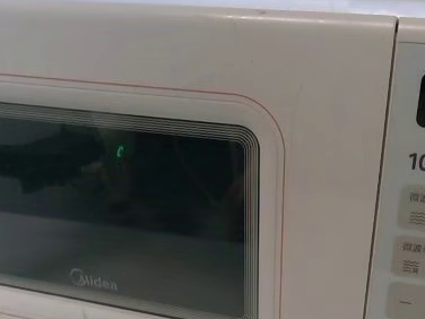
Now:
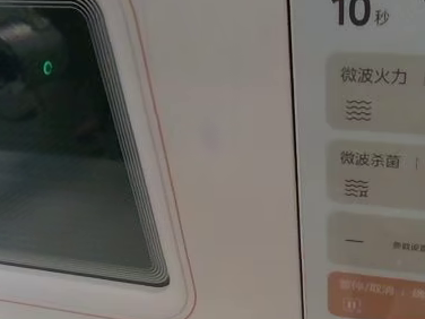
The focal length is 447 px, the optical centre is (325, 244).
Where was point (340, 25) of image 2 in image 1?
[412, 169]
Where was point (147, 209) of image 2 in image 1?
[255, 272]
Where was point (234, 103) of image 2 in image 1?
[337, 207]
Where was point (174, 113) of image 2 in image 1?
[294, 210]
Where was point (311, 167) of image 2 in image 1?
[382, 251]
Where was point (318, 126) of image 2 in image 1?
[391, 225]
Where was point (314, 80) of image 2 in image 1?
[392, 198]
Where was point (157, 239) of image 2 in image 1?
[257, 294]
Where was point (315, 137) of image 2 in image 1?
[388, 232]
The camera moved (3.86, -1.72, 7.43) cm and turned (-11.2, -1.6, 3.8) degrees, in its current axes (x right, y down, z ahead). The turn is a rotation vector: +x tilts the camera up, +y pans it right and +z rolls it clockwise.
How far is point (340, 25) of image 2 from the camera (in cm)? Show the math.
Same point in image 1: (412, 169)
Lens distortion: small
Corrected for the turn = (412, 169) rotated by (11.2, 1.6, -3.8) degrees = (422, 68)
Disparity in x = 422 - 340 = 82 px
Pixels from centre = 422 - 325 = 97 px
Depth = (focal length × move right - pixels from centre × move ahead) / disparity = (447 × 3.86 - 97 × 7.43) / 82 = (1725.42 - 720.71) / 82 = 1004.71 / 82 = 12.3 cm
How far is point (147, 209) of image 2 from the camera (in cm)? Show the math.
Same point in image 1: (255, 272)
Lens distortion: small
Corrected for the turn = (255, 272) rotated by (11.2, 1.6, -3.8) degrees = (266, 189)
Disparity in x = 266 - 147 = 119 px
Pixels from centre = 266 - 325 = -59 px
Depth = (focal length × move right - pixels from centre × move ahead) / disparity = (447 × 3.86 - (-59) × 7.43) / 119 = (1725.42 - (-438.37)) / 119 = 2163.79 / 119 = 18.2 cm
